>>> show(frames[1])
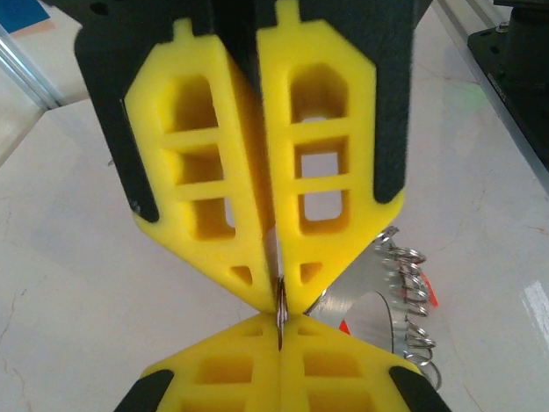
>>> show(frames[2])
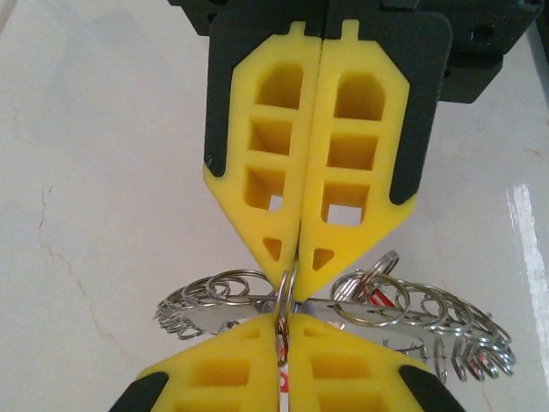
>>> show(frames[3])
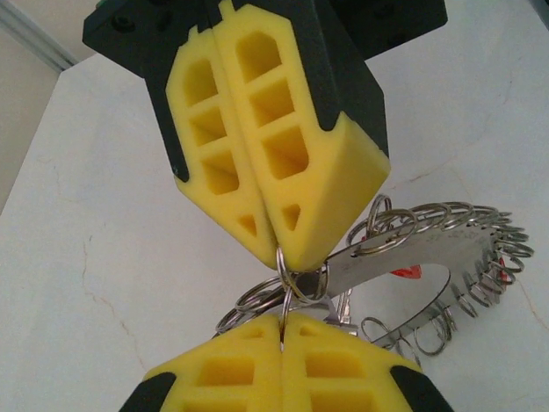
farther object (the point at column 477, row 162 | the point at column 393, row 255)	The point at column 477, row 162
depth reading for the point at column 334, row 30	8 centimeters
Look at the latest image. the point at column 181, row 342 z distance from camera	28 centimeters
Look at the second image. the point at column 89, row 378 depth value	28 centimeters
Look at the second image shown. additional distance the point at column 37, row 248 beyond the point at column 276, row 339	28 centimeters
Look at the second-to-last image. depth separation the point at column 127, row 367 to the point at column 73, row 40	22 centimeters
